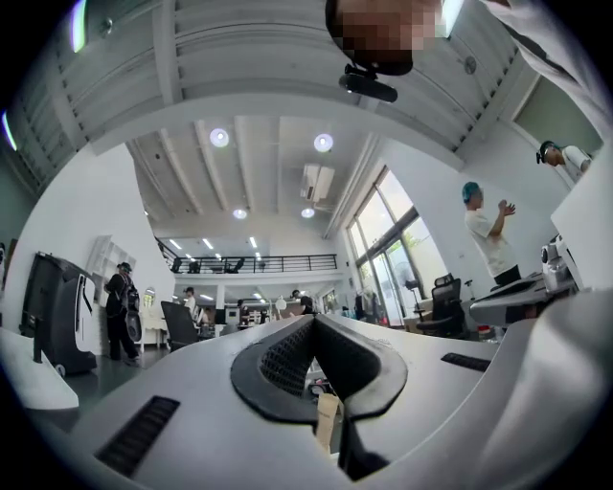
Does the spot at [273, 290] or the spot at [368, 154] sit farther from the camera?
spot at [273, 290]
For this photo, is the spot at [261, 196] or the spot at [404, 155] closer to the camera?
spot at [404, 155]
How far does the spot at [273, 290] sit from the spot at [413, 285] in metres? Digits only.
5.17
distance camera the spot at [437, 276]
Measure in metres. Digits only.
2.32
